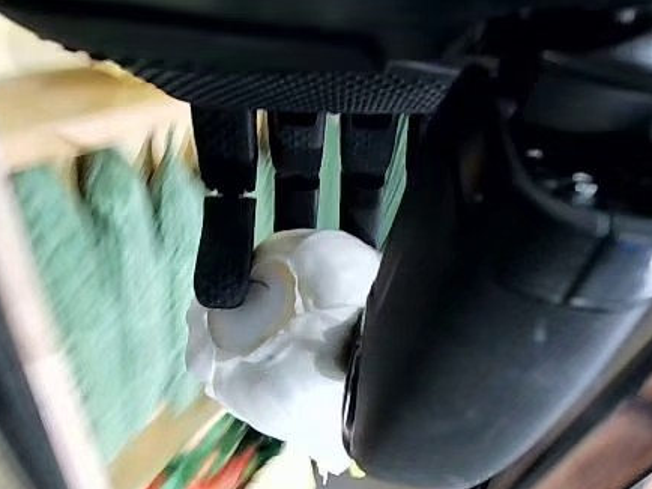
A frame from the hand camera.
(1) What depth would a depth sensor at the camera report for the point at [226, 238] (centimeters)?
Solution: Approx. 13.8 cm
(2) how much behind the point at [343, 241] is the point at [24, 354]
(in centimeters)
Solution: Approx. 14.2 cm
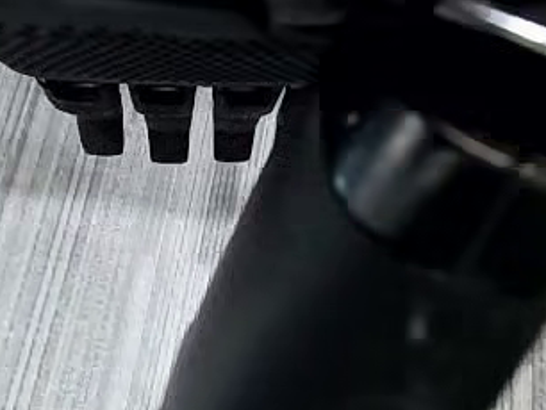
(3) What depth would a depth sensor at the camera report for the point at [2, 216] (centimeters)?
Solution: Approx. 68.2 cm
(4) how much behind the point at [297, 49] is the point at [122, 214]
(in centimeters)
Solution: Approx. 62.1 cm
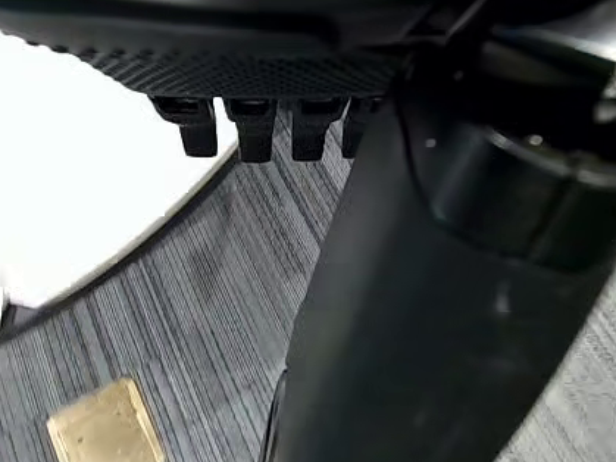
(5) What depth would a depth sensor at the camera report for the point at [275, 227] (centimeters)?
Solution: Approx. 66.2 cm
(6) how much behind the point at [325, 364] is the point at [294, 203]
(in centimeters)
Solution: Approx. 60.2 cm
